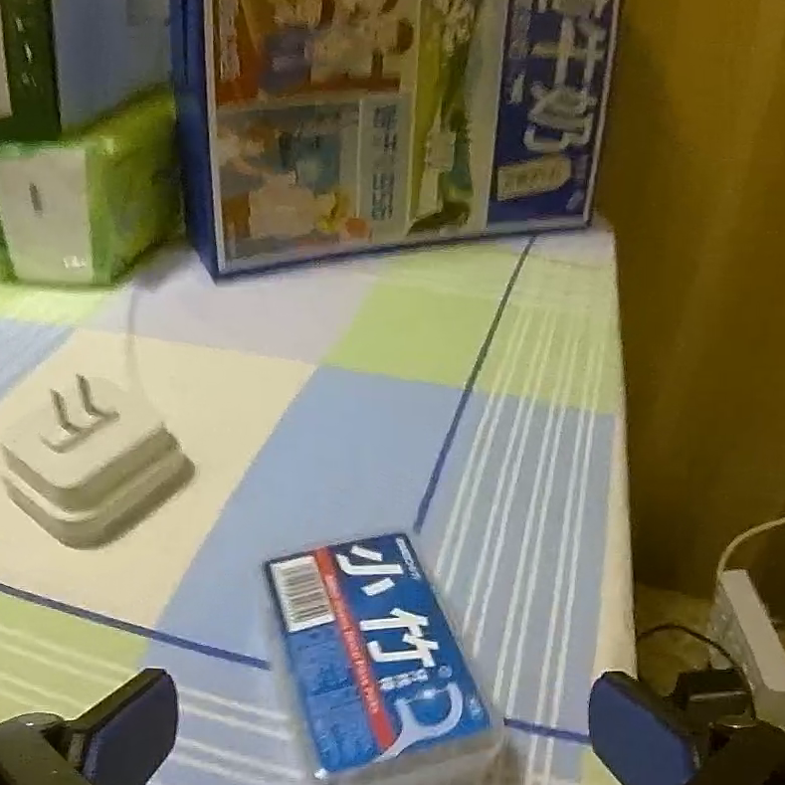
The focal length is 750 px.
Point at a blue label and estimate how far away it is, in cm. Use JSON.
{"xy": [381, 674], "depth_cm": 20.5}
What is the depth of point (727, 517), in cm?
72.1
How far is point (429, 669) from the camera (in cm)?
20.6
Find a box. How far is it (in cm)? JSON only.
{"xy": [381, 77], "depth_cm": 38.2}
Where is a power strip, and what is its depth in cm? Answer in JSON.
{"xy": [740, 620], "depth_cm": 57.0}
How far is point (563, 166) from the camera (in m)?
0.47
